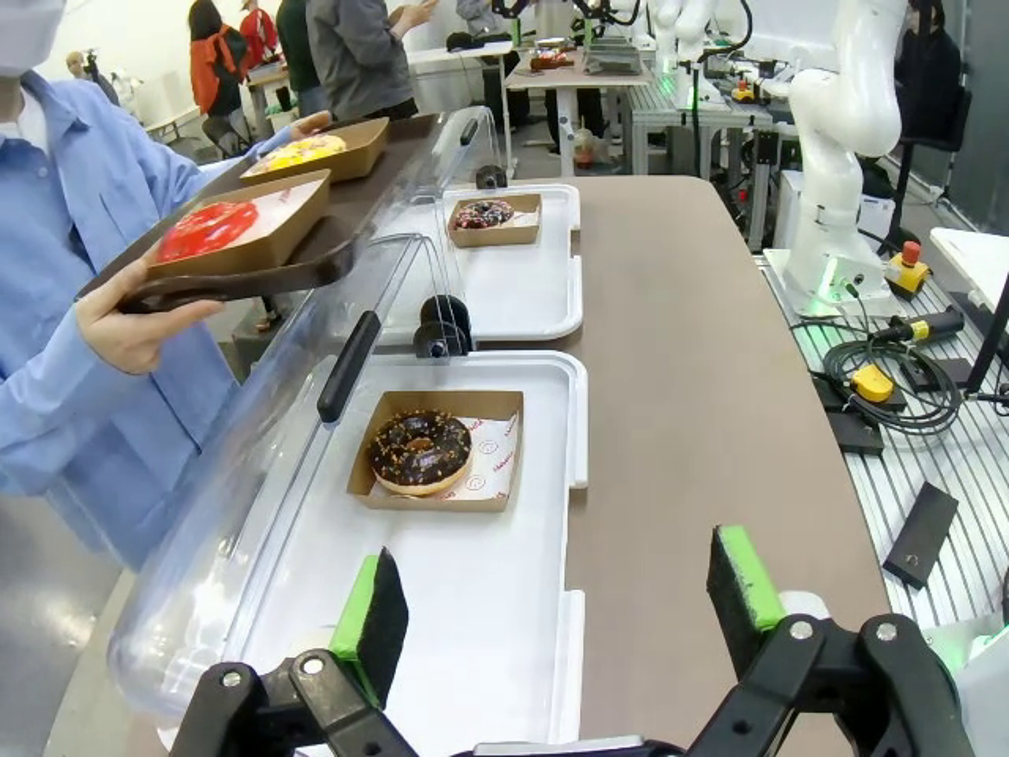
From this photo, how wide is the glazed chocolate donut @ (418, 453) (cm)? Tell me briefly.
Answer:
9.2 cm wide.
Quick one: depth of the dark sprinkled donut @ (484, 213) (cm)? Answer in a sentence.
Answer:
The depth is 86.8 cm.
Depth reading at the glazed chocolate donut @ (418, 453) (cm)? Tell me briefly.
Answer:
49.8 cm.
